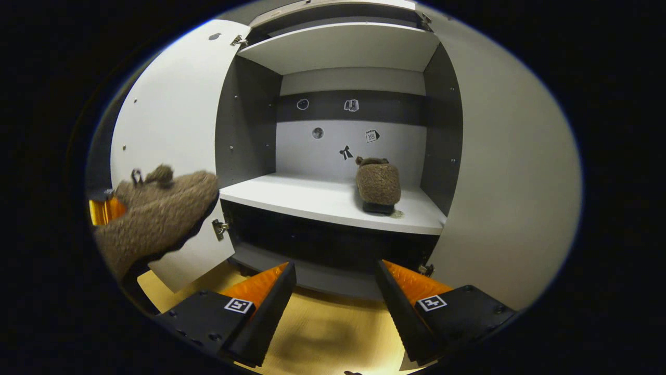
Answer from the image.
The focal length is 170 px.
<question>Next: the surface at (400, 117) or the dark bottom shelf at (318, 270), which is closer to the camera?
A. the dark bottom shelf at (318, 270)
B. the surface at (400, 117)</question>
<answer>A</answer>
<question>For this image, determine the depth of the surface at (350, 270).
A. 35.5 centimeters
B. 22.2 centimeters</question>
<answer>A</answer>
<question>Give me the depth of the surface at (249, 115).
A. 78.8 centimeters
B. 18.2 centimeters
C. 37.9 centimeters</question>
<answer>C</answer>
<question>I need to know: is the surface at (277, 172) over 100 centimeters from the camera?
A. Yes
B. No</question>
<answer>B</answer>
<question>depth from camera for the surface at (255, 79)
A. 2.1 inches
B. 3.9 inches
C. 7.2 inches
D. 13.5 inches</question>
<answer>D</answer>
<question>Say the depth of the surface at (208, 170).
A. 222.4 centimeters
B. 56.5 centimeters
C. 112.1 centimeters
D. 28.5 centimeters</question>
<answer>D</answer>
